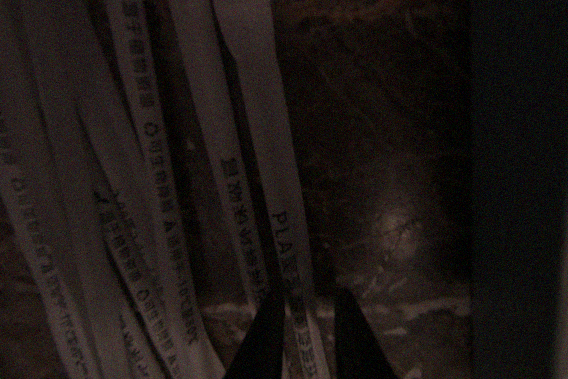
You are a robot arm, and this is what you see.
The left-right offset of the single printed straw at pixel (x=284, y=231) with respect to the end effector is 0.7 centimeters left.
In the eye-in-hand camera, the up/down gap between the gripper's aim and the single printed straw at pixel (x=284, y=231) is 2.4 centimeters up.
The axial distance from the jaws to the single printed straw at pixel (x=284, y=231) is 0.7 centimeters.
